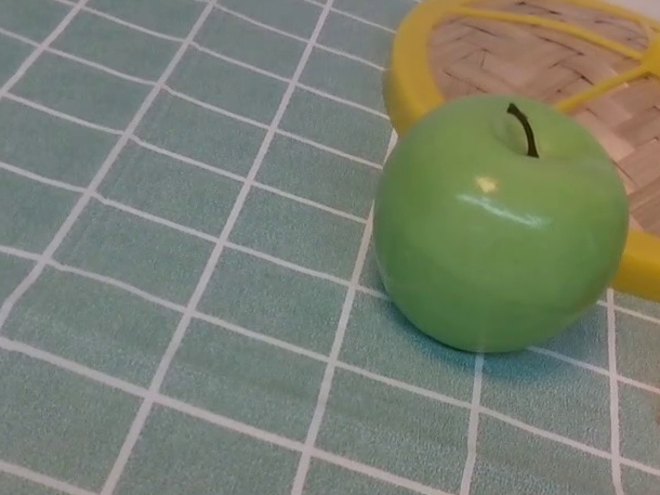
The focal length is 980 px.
[request] The green apple width?
A. 47 mm B. 29 mm C. 77 mm
[reply] C. 77 mm
[request] What's the z-distance of the green apple from the camera?
A. 283 mm B. 137 mm
[reply] A. 283 mm
